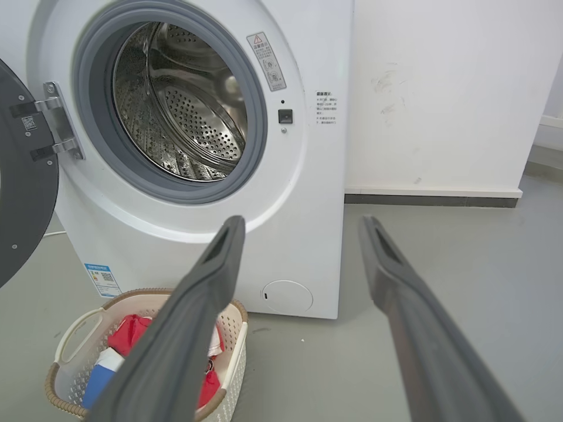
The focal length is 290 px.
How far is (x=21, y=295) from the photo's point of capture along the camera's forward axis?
0.846 m

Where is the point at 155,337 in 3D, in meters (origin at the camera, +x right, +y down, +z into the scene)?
(-0.028, 0.029, 0.066)

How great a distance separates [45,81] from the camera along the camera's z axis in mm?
504

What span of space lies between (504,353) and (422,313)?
2.414ft

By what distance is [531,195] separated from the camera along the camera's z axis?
113.0 cm

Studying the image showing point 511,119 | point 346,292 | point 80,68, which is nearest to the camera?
point 80,68

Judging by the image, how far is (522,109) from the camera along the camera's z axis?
0.905 metres

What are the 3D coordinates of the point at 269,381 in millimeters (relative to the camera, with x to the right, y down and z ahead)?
(-24, 344, 582)

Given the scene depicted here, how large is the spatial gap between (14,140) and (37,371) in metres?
0.506

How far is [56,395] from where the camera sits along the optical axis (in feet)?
1.419

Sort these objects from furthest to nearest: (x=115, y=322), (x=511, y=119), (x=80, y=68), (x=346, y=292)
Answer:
(x=511, y=119), (x=346, y=292), (x=115, y=322), (x=80, y=68)

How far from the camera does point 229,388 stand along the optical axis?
45.2 cm

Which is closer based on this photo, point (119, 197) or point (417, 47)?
point (119, 197)

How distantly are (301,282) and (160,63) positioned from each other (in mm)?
717

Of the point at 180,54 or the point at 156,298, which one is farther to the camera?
the point at 180,54

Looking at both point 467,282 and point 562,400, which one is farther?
point 467,282

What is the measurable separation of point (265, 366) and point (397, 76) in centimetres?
93.3

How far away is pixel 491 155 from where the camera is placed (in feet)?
3.258

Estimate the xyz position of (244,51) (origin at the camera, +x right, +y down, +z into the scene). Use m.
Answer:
(-0.055, -0.237, 0.423)

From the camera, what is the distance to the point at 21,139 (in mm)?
472

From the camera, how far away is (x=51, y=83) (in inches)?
19.72

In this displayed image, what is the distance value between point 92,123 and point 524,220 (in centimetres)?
132.0

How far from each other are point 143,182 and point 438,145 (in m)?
0.954
